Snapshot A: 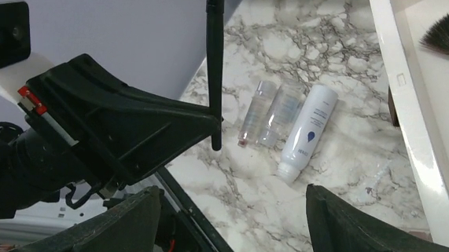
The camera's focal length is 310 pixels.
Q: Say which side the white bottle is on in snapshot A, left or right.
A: right
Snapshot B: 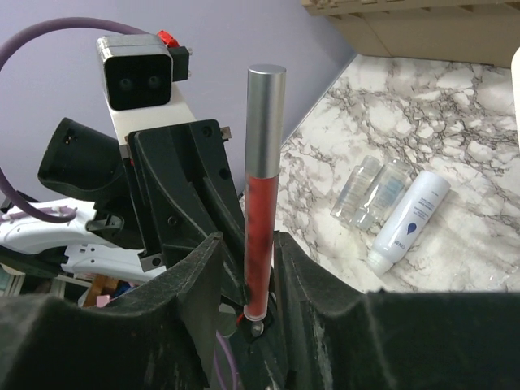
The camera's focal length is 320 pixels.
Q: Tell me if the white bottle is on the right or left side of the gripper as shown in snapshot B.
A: right
